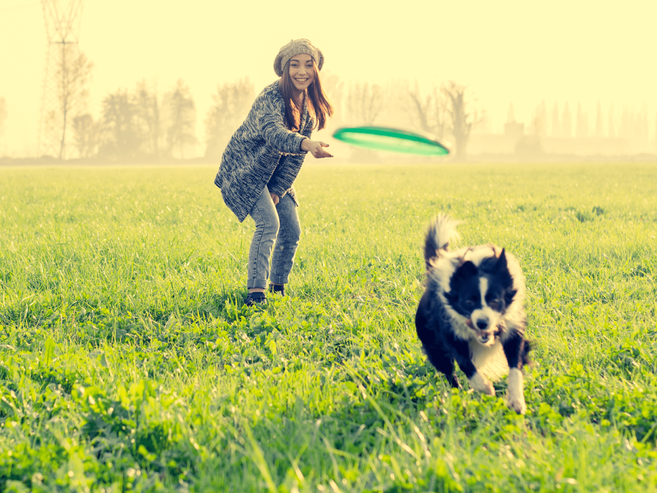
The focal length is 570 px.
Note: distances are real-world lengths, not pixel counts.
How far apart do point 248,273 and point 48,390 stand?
2.11 metres

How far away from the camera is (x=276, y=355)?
3.74 meters

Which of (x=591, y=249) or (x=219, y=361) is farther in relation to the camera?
(x=591, y=249)

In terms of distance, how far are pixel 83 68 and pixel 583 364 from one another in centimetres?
7640

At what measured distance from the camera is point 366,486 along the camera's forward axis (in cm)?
228

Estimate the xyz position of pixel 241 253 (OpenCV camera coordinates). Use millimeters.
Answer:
(-1036, 87, 6739)

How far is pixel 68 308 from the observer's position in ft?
15.4

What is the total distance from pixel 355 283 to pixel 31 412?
3.21 metres

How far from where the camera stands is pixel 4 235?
809cm

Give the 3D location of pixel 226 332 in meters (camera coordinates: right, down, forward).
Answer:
(-0.75, 0.63, 4.15)

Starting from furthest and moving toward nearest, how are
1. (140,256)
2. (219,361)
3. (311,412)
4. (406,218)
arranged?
(406,218)
(140,256)
(219,361)
(311,412)

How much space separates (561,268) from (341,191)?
9.99m

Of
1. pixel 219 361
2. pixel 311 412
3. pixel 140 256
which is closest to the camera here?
pixel 311 412

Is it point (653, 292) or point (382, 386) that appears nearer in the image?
point (382, 386)

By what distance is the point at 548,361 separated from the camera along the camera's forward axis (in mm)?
3675

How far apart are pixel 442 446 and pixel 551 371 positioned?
126 cm

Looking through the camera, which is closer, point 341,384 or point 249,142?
point 341,384

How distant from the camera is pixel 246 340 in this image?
4.06 metres

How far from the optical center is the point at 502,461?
2403 mm

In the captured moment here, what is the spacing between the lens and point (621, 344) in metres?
3.78

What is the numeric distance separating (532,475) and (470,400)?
0.79m

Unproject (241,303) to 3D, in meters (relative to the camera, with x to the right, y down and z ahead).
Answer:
(-0.76, 0.50, 4.93)

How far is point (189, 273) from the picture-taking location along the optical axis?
5.69 meters
